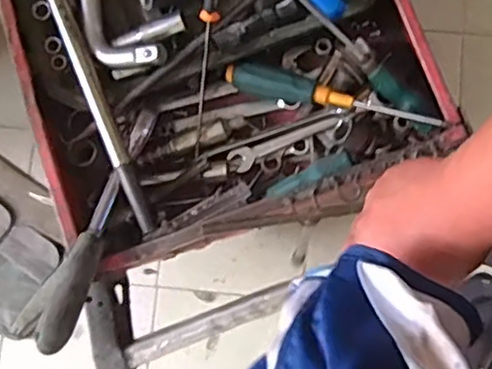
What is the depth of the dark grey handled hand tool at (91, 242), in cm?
60.1
